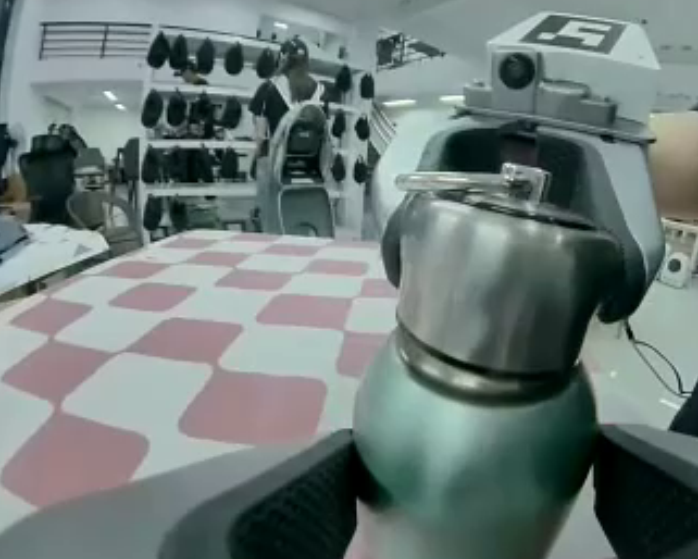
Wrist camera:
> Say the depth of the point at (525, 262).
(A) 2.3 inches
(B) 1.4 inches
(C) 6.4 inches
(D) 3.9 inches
A
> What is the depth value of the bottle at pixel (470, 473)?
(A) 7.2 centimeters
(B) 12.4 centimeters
A
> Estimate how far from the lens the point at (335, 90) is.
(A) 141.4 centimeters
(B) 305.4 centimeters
B
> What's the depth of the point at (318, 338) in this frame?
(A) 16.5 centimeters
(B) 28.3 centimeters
B
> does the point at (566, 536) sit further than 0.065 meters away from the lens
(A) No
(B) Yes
B
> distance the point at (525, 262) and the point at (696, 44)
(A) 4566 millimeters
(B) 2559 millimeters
A
